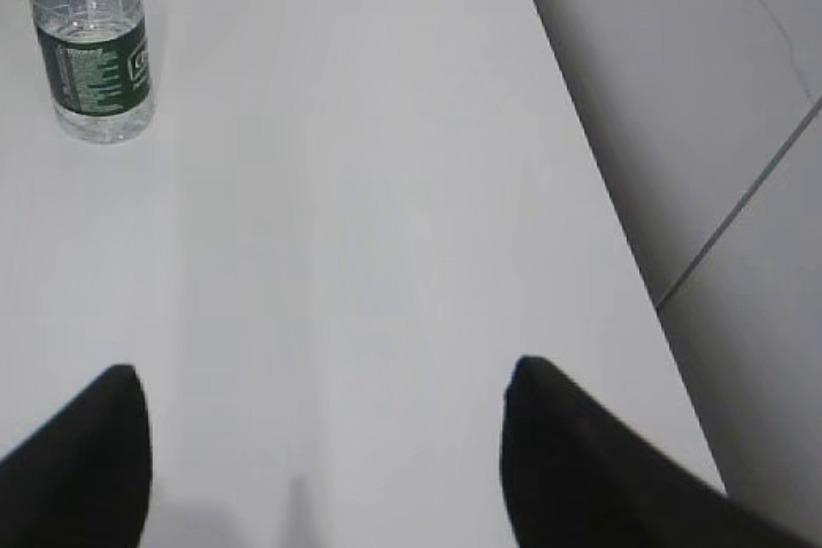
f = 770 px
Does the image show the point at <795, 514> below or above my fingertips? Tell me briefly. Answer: The point at <795, 514> appears below the fingertips in the image.
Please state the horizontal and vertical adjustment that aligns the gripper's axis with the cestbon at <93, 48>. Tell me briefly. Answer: Correction is 122 mm to the left and 6 mm up.
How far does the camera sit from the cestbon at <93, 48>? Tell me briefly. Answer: 416 mm, roughly.
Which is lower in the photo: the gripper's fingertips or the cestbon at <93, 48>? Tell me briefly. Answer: The gripper's fingertips are lower in the photo.
